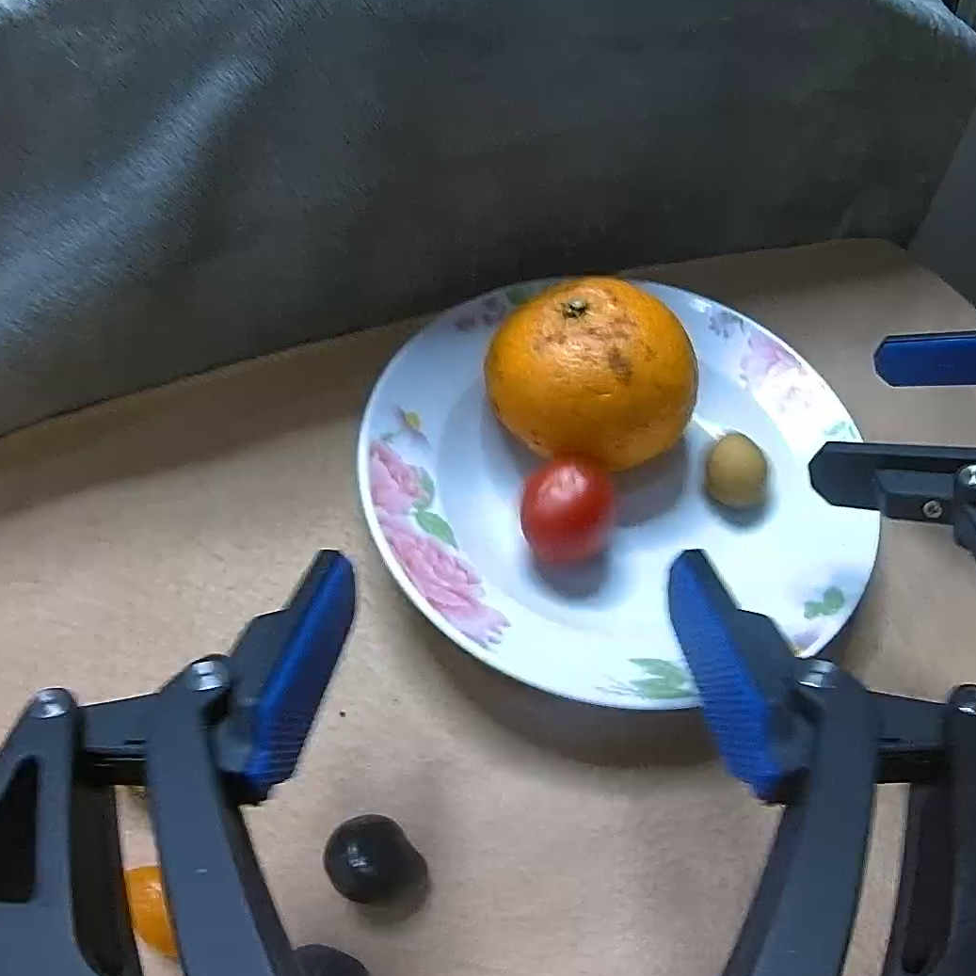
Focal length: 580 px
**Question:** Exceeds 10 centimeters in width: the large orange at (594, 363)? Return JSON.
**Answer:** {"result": false}

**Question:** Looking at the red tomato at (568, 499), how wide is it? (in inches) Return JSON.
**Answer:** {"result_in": 1.1}

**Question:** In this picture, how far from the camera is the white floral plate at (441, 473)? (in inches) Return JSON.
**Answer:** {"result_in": 7.5}

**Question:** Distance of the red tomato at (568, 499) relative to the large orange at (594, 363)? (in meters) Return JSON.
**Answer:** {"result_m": 0.041}

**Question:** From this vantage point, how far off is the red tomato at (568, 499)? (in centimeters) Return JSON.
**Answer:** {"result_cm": 16.5}

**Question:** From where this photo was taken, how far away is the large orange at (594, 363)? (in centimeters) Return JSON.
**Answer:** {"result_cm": 17.1}

